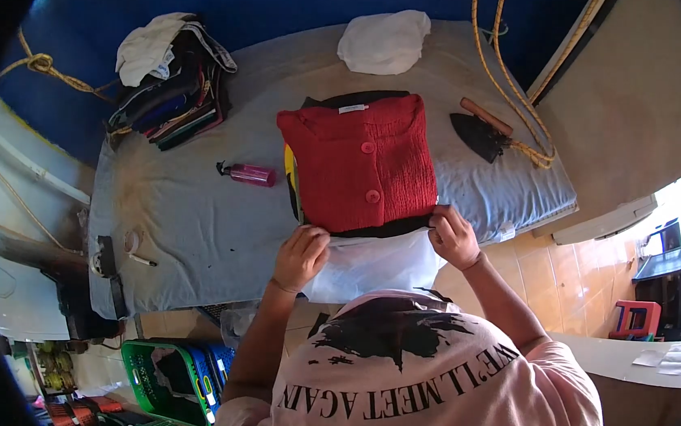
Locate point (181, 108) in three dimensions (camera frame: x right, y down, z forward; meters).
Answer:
(-0.483, -0.305, 0.590)

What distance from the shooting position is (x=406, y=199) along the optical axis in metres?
0.379

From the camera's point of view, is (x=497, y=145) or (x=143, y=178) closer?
(x=497, y=145)

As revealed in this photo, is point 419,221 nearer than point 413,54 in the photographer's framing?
Yes

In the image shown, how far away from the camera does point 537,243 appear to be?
1.240m

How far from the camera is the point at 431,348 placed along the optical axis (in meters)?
0.205

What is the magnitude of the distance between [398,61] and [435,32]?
1.121ft

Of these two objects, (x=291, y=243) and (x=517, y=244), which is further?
(x=517, y=244)

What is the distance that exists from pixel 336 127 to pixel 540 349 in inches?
19.12

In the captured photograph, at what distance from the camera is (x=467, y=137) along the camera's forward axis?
668 millimetres

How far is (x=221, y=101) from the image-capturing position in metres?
0.742

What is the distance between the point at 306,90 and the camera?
738 mm

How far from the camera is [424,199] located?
1.264 ft

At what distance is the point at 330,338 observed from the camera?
25.3cm

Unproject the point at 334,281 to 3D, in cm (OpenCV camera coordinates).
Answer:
(-1.5, 15.4, 54.9)

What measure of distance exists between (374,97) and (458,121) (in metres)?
0.338

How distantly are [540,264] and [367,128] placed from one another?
1543mm

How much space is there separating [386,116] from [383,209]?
18.4 centimetres

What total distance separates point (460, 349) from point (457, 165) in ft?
1.853

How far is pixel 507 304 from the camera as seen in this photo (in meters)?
0.330

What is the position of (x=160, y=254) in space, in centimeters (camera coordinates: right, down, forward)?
(-57.5, 13.1, 63.5)

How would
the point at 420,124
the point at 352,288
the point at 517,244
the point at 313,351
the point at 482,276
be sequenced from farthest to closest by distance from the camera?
1. the point at 517,244
2. the point at 352,288
3. the point at 420,124
4. the point at 482,276
5. the point at 313,351

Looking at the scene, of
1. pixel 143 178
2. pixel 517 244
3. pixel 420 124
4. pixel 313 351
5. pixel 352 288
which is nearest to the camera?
pixel 313 351
